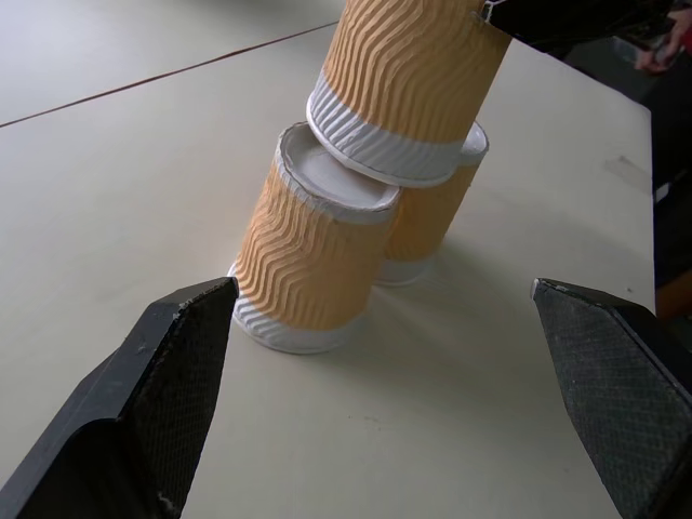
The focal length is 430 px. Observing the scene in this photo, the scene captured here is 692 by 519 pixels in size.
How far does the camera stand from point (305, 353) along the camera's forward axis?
0.677 ft

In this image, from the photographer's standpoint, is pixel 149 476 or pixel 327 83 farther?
pixel 327 83

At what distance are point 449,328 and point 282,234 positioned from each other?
0.124 metres

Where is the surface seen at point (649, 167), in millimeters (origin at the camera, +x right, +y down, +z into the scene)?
(361, -112, 502)

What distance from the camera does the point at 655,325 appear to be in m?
0.070

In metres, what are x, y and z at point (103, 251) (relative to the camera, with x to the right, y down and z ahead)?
(-0.117, -0.005, 0.206)

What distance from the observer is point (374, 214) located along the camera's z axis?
6.47 inches

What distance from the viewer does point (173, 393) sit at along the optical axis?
67 mm

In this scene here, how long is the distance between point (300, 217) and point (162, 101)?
19.0 cm

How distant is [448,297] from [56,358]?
0.201m

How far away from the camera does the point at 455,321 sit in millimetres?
251

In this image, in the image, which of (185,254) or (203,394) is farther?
(185,254)

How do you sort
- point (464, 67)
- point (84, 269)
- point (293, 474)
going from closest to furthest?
point (464, 67) < point (293, 474) < point (84, 269)

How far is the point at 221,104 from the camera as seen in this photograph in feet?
1.009

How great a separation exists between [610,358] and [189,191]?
22.7cm

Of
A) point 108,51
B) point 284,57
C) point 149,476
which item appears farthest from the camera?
point 284,57

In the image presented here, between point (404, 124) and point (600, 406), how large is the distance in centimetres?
11.4

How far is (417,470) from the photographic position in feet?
0.624

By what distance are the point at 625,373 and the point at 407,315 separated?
0.174m

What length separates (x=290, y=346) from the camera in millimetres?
203

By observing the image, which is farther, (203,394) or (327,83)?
(327,83)

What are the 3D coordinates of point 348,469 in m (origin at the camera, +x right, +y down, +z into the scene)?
(0.001, 0.089, 0.181)

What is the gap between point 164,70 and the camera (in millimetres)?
313
